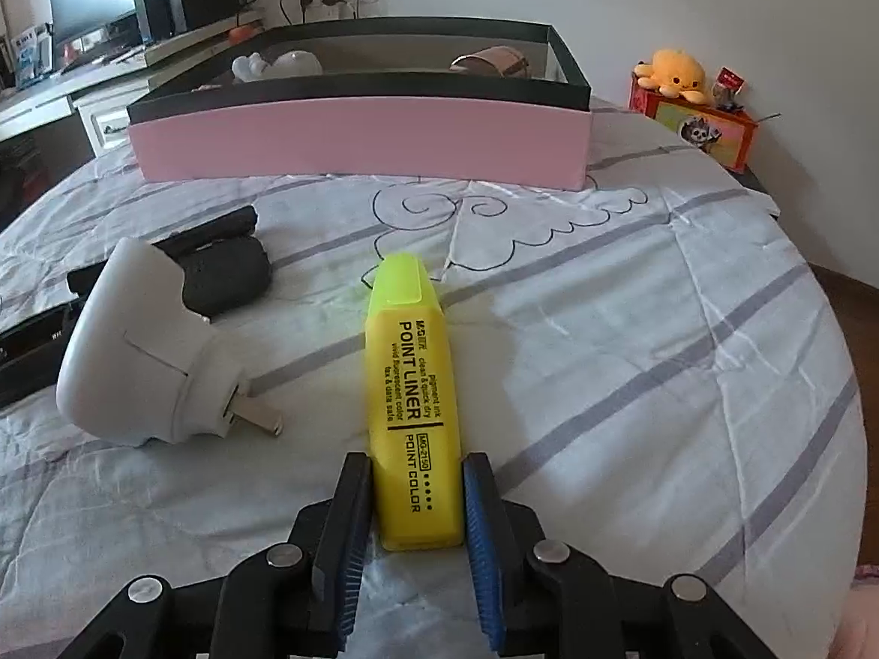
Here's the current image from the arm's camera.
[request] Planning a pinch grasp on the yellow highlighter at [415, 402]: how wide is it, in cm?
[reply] 2.4
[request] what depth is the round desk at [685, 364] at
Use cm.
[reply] 14.1
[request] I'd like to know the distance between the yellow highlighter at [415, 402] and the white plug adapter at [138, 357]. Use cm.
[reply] 7.9
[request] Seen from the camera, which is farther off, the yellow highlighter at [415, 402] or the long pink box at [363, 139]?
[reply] long pink box
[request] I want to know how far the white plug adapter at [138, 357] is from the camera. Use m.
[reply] 0.113
